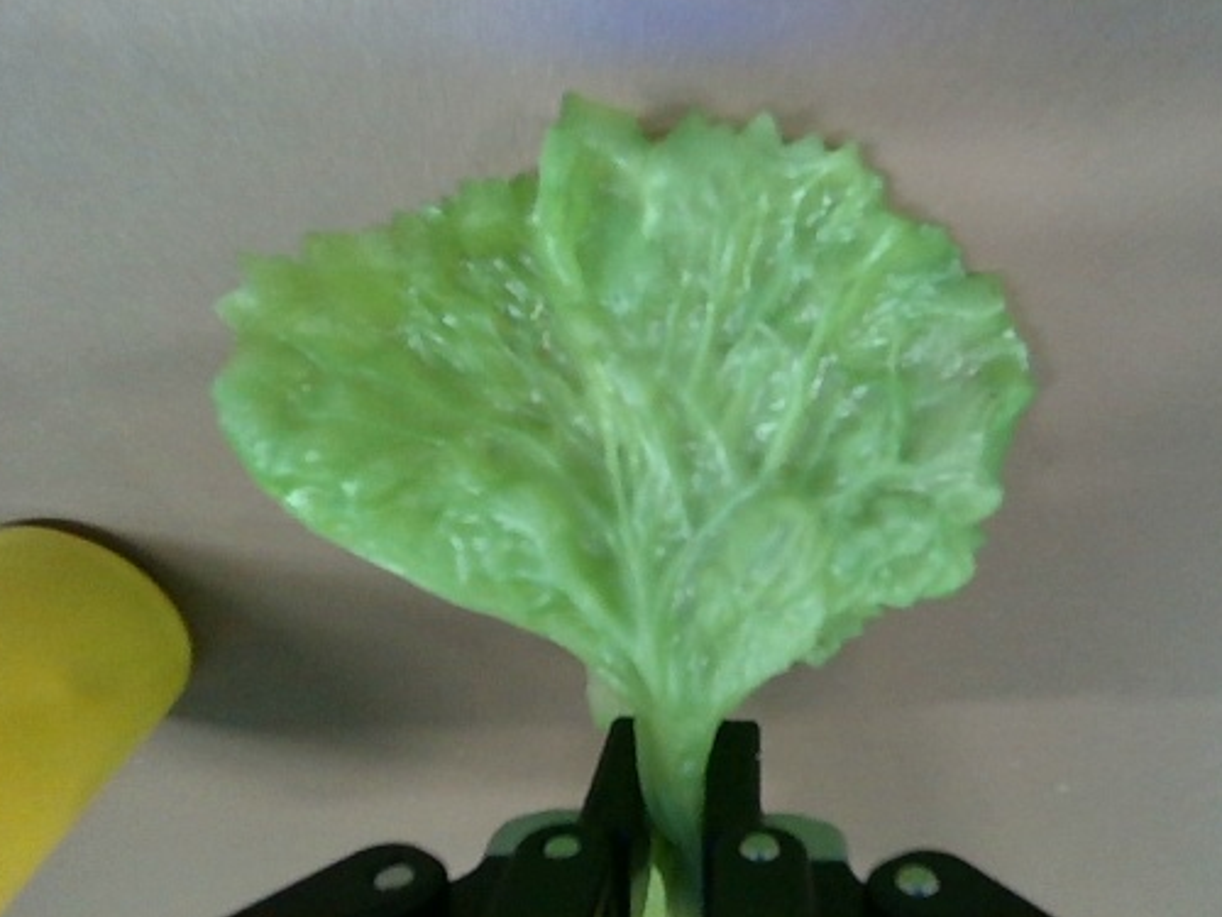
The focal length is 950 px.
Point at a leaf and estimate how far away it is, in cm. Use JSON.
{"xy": [636, 419], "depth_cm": 13.6}
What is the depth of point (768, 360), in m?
0.136
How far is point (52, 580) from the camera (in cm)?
16.0
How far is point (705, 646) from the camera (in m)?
0.142
